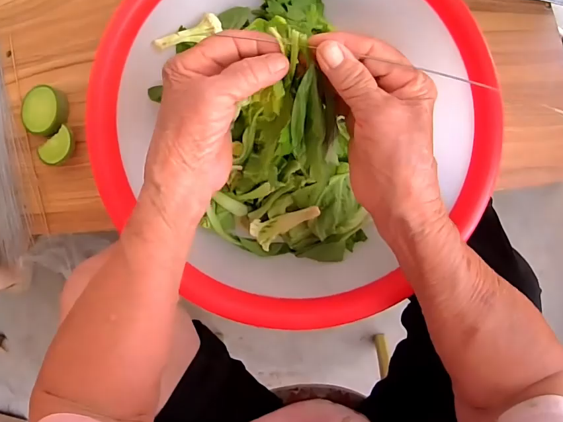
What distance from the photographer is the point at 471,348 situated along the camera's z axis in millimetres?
254

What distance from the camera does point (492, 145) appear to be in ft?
1.086

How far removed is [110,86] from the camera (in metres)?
0.328

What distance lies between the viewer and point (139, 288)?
0.251 m

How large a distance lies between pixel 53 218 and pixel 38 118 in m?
0.129

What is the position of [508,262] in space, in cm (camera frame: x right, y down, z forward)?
(20.3, 4.8, 31.9)

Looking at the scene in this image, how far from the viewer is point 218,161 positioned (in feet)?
0.867

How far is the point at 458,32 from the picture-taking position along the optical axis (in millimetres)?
323

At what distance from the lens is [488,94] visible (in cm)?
32.6

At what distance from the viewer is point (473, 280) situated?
25.0cm

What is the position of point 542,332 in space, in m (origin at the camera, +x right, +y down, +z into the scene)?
(0.197, 0.091, 0.247)

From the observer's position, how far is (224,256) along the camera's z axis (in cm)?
42.8

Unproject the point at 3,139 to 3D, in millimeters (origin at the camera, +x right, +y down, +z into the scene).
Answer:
(-363, -90, 440)

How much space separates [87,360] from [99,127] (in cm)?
20.0
